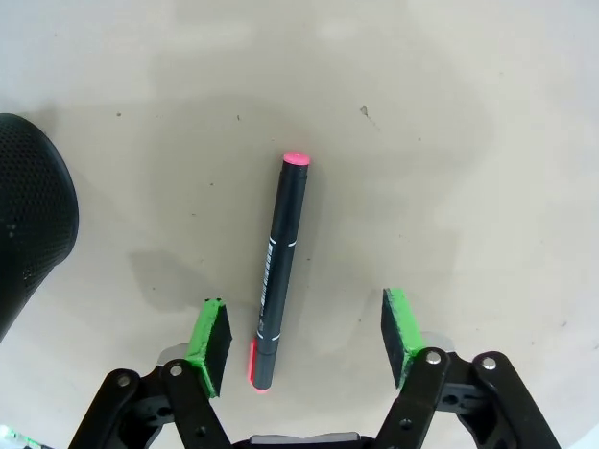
[request] Point (372,310) farther than point (418,368) by? Measure in centimeters. Just the number.
[reply] 6.7
[request] Let me know whether point (102,394) is farther from the camera than 19 cm.
[reply] No.
[request] What's the z-distance of point (438,388) from the camera? Measure in centimeters. Just the number.
[reply] 8.2
[request] Which is the more faraway one, point (289,225) or point (185,319)?
[reply] point (185,319)
[request] the depth at point (83,430)? Measure in centimeters. Just the number.
[reply] 6.8
